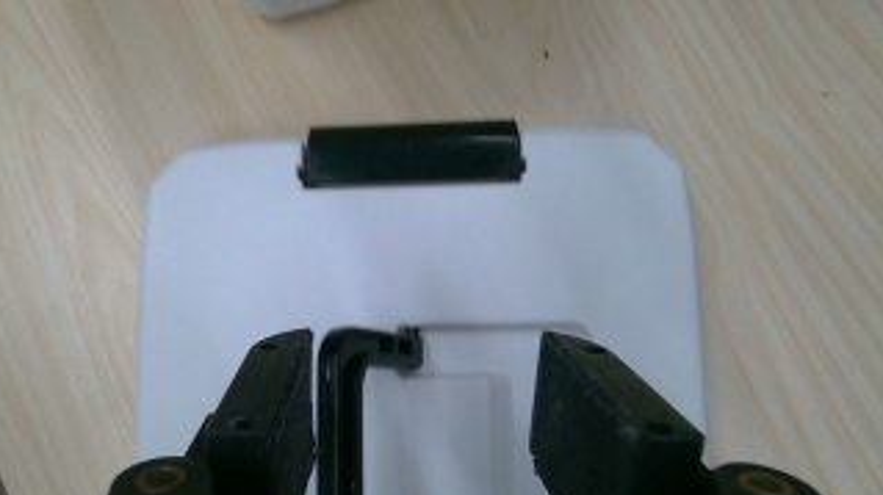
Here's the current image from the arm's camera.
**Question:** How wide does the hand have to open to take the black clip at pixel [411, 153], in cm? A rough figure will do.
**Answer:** The estimated width of the black clip at pixel [411, 153] is 2 centimeters.

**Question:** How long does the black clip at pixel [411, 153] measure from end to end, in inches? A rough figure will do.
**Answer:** Tip to tip, the black clip at pixel [411, 153] measures about 3 inches.

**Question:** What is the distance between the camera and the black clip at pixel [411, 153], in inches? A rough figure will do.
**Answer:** In this image, the depth of the black clip at pixel [411, 153] is roughly 7 inches.

